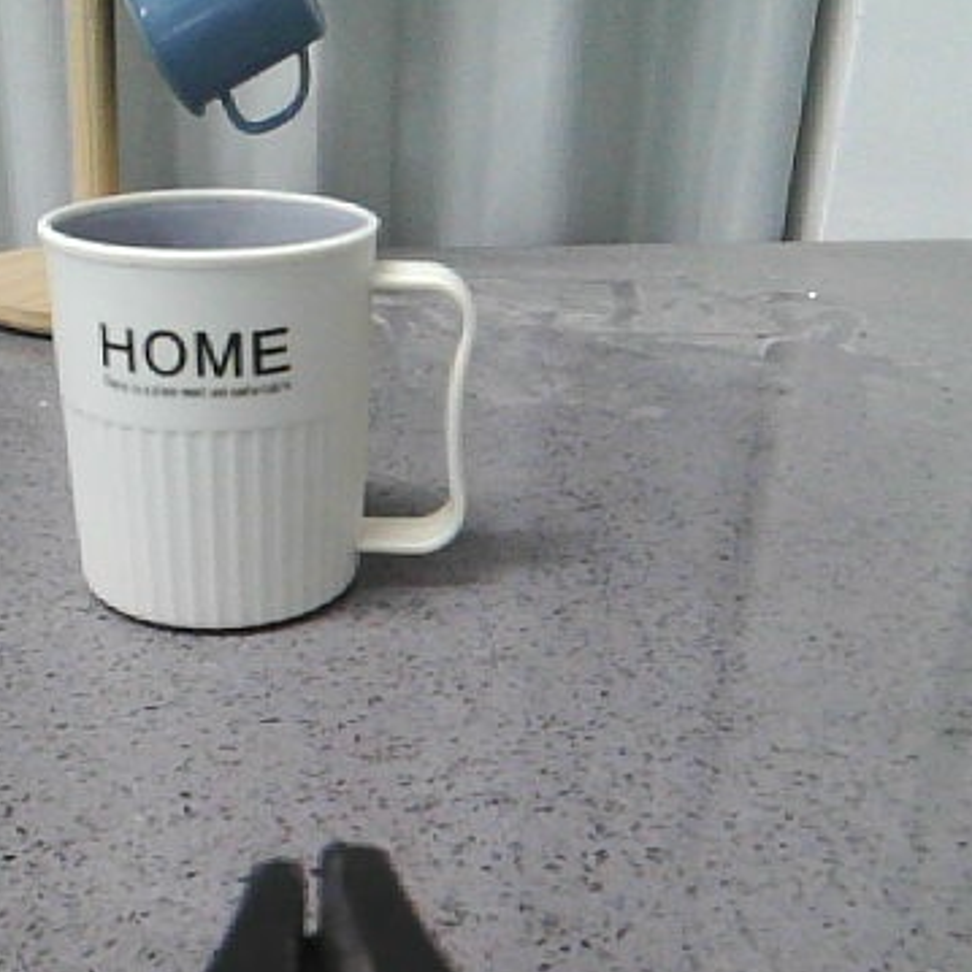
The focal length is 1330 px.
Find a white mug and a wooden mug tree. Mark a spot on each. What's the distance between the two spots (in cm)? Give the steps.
White mug: pixel (212, 312), depth ≈ 30.2 cm
Wooden mug tree: pixel (4, 285), depth ≈ 61.6 cm
Offset in the image plane ≈ 14.4 cm
Depth offset = 61.6 - 30.2 = 31.4 cm
Straight-line distance = √(offset in the image plane² + depth offset²) = √(14.4² + 31.4²) = 34.5 cm
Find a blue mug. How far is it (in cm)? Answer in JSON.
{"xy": [220, 31], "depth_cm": 56.5}
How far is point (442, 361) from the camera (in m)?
0.559
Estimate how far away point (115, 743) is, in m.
0.295
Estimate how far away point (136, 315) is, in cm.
30.4
